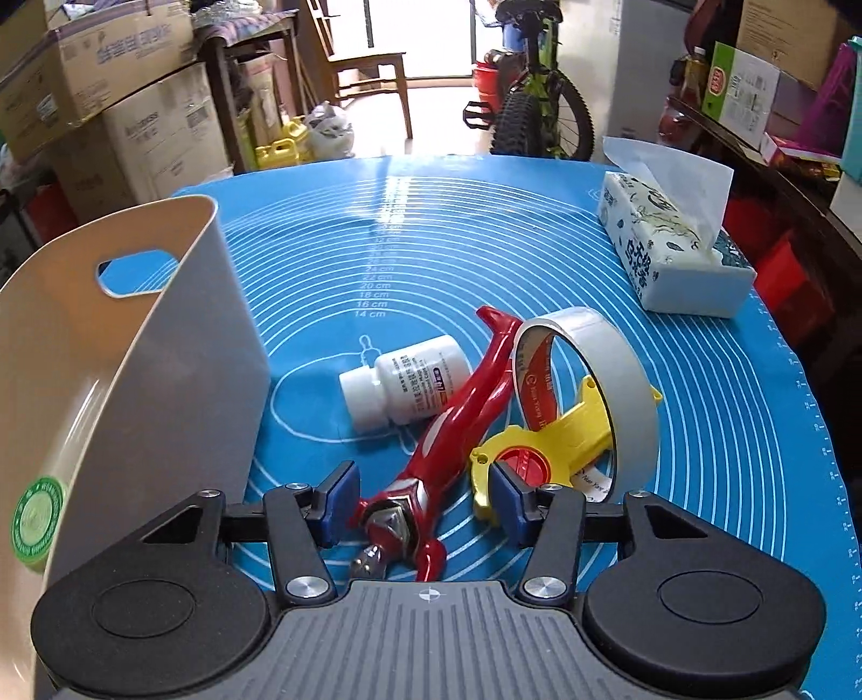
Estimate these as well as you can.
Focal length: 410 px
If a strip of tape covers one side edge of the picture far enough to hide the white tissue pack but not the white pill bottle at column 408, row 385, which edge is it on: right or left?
right
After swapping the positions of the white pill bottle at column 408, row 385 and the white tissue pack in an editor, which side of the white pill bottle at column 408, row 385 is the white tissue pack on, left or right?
left
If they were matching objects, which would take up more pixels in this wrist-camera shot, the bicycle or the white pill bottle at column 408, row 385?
the white pill bottle
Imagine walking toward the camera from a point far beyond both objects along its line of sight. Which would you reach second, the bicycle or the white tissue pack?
the white tissue pack
